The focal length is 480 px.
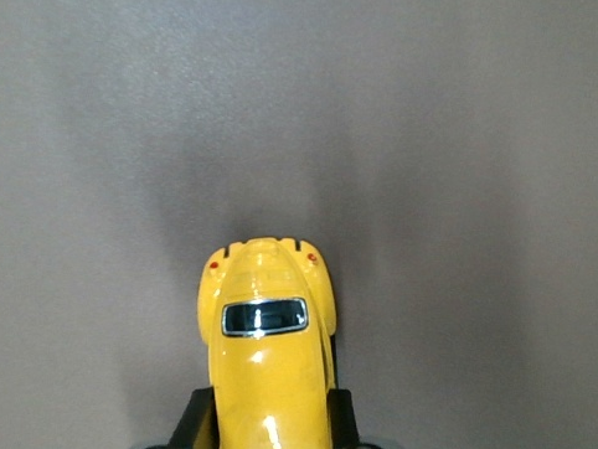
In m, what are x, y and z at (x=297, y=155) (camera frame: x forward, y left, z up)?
(0.173, 0.001, 0.025)

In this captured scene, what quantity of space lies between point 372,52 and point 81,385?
0.16 meters

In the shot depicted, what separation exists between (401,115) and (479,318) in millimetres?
84

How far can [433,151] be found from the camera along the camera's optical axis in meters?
0.18

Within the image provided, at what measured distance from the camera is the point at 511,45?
0.17m

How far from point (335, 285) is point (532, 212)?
80 millimetres

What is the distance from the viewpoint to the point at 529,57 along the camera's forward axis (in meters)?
0.17

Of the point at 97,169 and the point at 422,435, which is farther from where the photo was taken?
the point at 422,435

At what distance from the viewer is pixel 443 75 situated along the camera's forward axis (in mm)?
172

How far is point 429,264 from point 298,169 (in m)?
0.06

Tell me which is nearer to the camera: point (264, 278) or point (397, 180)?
point (264, 278)

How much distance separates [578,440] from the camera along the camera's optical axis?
0.19 meters

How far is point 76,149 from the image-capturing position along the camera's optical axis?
169 mm

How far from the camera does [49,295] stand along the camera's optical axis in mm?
175

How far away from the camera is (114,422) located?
0.597ft

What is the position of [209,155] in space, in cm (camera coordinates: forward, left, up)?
(17.1, 3.2, 2.4)

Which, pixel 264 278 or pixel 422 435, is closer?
pixel 264 278

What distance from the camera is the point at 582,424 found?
193 mm

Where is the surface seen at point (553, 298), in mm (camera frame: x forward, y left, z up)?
(186, -100, -29)

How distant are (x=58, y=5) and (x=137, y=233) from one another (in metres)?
0.08

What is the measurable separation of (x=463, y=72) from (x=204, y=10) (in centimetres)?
9.3
